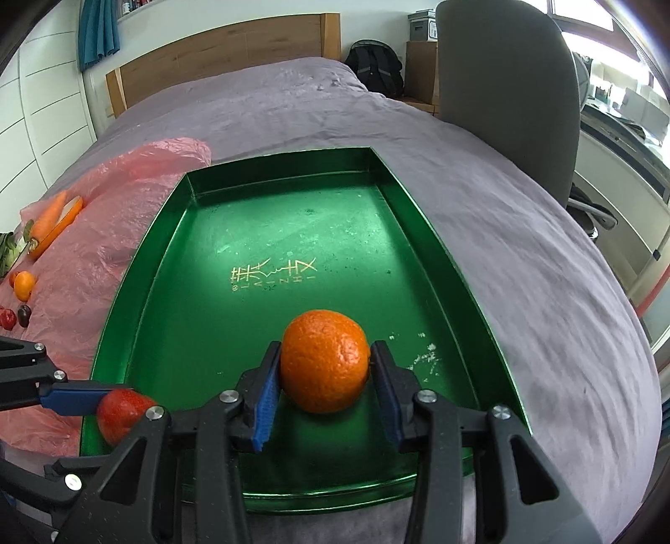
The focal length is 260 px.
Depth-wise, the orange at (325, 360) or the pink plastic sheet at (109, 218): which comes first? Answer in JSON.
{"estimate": "orange"}
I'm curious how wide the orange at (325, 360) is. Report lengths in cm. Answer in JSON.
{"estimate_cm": 3.6}
